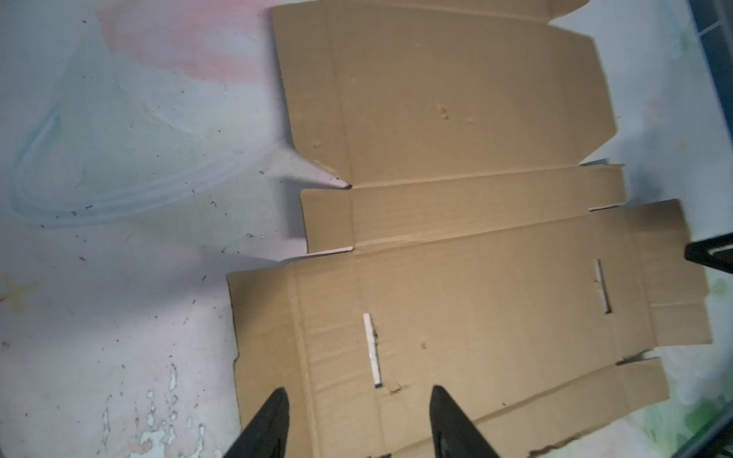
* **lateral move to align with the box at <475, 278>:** 4.7 inches to the right
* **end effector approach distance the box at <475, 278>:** 5.8 inches
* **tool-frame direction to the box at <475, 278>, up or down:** down
